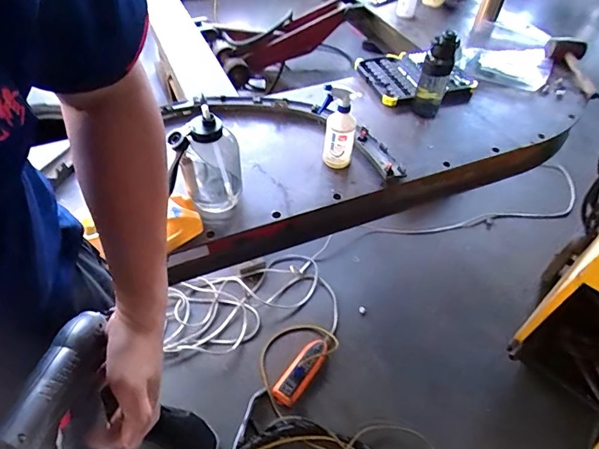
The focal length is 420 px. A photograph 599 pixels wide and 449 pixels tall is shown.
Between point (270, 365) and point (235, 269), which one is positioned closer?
point (270, 365)

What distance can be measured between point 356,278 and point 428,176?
52.1 cm

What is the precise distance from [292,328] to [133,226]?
1.033 meters

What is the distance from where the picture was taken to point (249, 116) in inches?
47.71

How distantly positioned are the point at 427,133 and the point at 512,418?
821mm

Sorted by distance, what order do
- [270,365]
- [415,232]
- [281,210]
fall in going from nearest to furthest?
1. [281,210]
2. [270,365]
3. [415,232]

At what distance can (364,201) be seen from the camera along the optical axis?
1.062 m

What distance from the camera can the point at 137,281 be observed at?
0.410 m

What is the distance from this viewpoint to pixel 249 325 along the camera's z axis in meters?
1.359

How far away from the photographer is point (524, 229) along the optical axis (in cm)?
169.0

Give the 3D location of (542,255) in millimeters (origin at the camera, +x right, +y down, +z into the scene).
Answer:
(883, 111, 1579)

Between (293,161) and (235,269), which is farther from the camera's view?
(235,269)

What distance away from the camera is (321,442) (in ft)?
3.745

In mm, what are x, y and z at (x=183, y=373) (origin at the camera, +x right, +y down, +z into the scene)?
(-342, 438, 1213)

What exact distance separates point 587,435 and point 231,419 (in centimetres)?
92.5

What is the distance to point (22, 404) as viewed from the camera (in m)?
0.334

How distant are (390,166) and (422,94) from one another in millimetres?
352

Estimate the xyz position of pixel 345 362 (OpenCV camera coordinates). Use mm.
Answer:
(141, 426, 1307)

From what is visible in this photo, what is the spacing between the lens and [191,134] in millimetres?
835

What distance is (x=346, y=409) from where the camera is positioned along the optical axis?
120.5cm

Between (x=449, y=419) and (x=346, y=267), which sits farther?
(x=346, y=267)

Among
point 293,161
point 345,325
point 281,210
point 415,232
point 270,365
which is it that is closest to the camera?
point 281,210

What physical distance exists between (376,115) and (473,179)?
12.84 inches
